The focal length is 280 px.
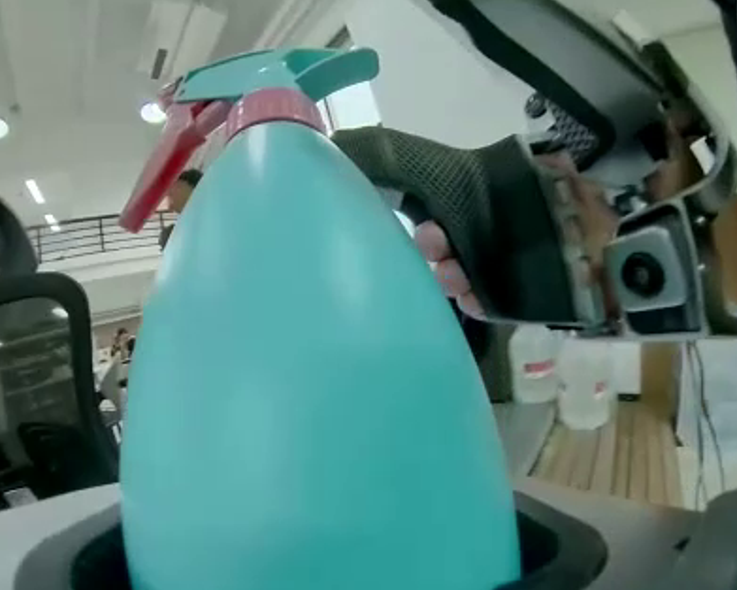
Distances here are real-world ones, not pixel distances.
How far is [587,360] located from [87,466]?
196.1 cm

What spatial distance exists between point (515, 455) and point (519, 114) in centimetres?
237.1

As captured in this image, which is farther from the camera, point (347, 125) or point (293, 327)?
point (347, 125)

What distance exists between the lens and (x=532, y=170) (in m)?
0.131

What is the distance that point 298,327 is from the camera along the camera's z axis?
5.9 cm

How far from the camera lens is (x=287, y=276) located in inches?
2.54

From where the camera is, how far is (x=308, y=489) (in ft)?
0.145

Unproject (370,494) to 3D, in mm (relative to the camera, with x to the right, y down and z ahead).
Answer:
(1, 38, 46)

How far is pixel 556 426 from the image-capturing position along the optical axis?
1.364 metres

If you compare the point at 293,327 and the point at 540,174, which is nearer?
the point at 293,327

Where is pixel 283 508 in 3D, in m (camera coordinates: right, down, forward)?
(-0.015, 0.039, 0.042)

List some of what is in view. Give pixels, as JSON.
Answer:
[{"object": "teal spray bottle", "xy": [304, 385]}]

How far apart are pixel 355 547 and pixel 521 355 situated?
1.861 metres

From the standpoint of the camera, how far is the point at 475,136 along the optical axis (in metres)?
2.285

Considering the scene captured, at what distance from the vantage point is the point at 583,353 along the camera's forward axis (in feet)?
4.288

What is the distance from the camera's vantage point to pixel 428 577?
0.042 m

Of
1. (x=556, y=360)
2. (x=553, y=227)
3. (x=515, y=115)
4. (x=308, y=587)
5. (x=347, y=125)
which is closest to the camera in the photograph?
(x=308, y=587)

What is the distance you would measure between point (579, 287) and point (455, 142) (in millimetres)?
2745
